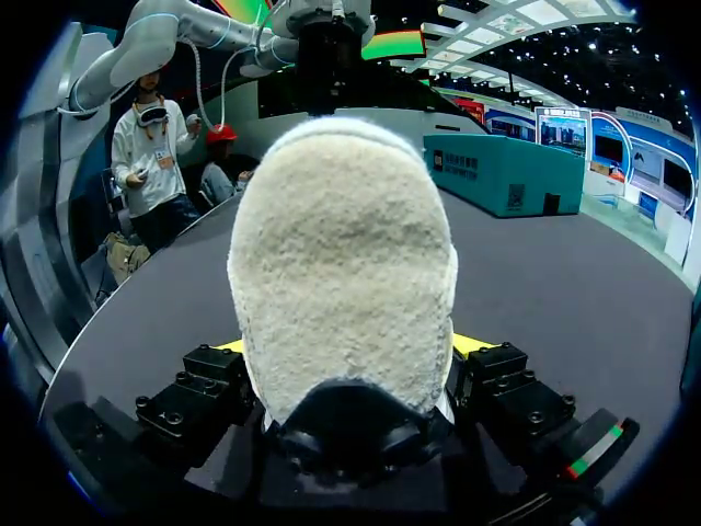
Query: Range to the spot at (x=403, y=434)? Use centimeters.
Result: 4.9 cm
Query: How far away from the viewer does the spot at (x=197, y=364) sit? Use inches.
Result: 2.5 in
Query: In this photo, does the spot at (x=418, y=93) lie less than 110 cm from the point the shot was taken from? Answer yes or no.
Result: no
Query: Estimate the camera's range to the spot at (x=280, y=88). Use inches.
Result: 77.7 in
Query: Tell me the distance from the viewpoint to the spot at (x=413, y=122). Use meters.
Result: 2.290 m
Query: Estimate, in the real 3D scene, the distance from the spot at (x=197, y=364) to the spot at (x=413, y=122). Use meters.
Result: 2.786 m
